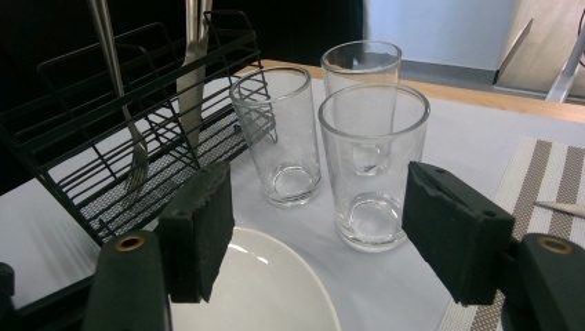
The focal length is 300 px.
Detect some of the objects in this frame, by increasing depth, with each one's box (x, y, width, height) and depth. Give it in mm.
clear drinking glass: [319, 83, 111, 169]; 188 mm
clear drinking glass: [230, 66, 91, 141]; 206 mm
white plate: [171, 228, 170, 103]; 213 mm
silver knife: [534, 201, 51, 17]; 219 mm
striped placemat: [439, 138, 146, 193]; 255 mm
clear drinking glass: [321, 40, 80, 57]; 258 mm
silver fork: [87, 0, 62, 203]; 279 mm
silver knife: [177, 0, 35, 149]; 300 mm

